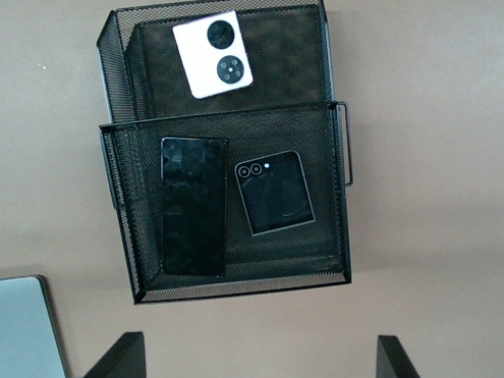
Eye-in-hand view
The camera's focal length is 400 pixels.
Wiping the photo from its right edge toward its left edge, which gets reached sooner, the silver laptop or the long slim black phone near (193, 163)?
The long slim black phone.
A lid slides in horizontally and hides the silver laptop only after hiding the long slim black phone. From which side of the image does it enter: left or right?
Right.
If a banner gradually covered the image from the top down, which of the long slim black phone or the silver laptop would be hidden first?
The long slim black phone.
